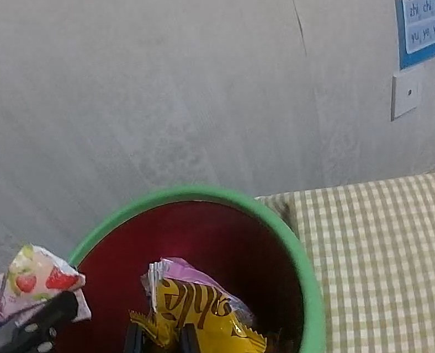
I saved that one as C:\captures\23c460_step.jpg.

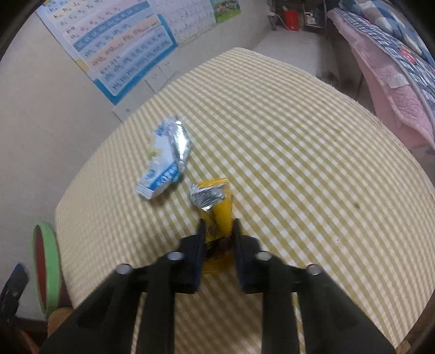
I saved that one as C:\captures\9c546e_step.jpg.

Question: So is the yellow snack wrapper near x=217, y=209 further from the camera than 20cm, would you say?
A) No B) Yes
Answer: A) No

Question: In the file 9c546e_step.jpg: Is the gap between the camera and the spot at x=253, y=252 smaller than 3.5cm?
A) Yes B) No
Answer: B) No

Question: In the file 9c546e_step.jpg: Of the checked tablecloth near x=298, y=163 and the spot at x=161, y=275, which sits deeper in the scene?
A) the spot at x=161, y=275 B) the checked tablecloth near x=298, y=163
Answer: B) the checked tablecloth near x=298, y=163

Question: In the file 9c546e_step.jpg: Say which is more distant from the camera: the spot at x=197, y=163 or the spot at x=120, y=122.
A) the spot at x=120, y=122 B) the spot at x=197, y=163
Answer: A) the spot at x=120, y=122

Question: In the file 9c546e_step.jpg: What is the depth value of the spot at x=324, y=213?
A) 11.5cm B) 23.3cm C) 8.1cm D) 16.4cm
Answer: A) 11.5cm

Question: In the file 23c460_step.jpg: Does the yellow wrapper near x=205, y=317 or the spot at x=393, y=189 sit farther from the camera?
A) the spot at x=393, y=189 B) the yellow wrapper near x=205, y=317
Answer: A) the spot at x=393, y=189

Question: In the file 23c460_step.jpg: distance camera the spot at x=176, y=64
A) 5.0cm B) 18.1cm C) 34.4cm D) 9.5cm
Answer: C) 34.4cm

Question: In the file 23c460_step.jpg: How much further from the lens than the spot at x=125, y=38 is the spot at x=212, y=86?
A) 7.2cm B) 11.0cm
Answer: A) 7.2cm

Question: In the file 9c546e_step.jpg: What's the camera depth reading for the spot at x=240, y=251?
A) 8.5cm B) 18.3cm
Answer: A) 8.5cm

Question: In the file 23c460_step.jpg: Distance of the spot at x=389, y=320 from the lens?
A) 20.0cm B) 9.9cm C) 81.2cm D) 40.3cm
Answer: A) 20.0cm

